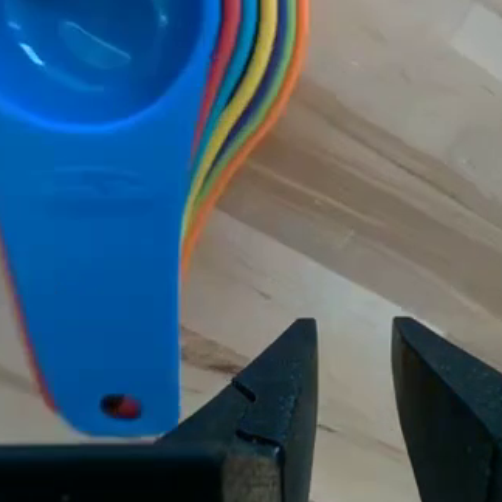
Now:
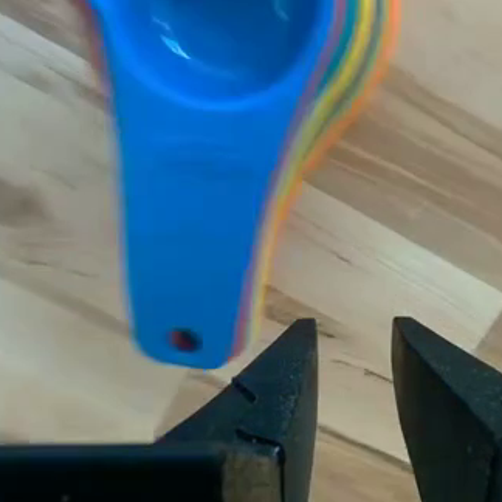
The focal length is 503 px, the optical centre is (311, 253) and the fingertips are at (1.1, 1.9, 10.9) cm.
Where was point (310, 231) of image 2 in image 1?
[225, 264]
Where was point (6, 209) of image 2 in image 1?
out of view
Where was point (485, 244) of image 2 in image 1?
[417, 276]
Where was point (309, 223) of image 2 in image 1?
[222, 255]
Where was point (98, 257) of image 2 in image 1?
out of view
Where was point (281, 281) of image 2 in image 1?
[194, 320]
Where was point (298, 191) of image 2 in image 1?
[206, 218]
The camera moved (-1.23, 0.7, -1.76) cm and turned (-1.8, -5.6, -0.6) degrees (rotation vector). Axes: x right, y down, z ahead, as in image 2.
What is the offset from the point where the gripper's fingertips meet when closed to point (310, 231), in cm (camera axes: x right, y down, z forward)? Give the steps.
Match in image 1: (225, 264)
Lens distortion: small
Corrected for the turn = (225, 264) rotated by (1.8, 5.6, 0.6) degrees = (275, 248)
Parallax in x = 275 - 310 = -35 px
Pixels from centre = 275 - 311 = -36 px
Depth = (focal length × move right - pixels from centre × move ahead) / parallax = (503 × (-1.23) - (-36) × (-1.76)) / (-35) = (-618.69 - 63.36) / (-35) = -682.05 / (-35) = 19.5 cm
Right of the camera = (x - centre x) × depth / focal length = (310 - 311) × 19.5 / 503 = 0.0 cm
Down from the camera = (y - centre y) × depth / focal length = (231 - 253) × 19.5 / 503 = -0.9 cm
Offset = (right, down, depth) - fingertips = (0.0, -0.9, 19.5) - (1.1, 1.9, 10.9) = (-1.1, -2.8, 8.6) cm
Between the fingers? no
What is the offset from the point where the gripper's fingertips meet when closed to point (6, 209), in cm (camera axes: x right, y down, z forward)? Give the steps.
Match in image 1: out of view, so can't triangulate
Depth ≈ 20.1 cm
Right of the camera = (x - centre x) × depth / focal length = (6 - 311) × 20.1 / 503 = -12.2 cm
Down from the camera = (y - centre y) × depth / focal length = (209 - 253) × 20.1 / 503 = -1.8 cm
Offset = (right, down, depth) - fingertips = (-12.2, -1.8, 20.1) - (1.1, 1.9, 10.9) = (-13.3, -3.7, 9.2) cm
Between the fingers? no
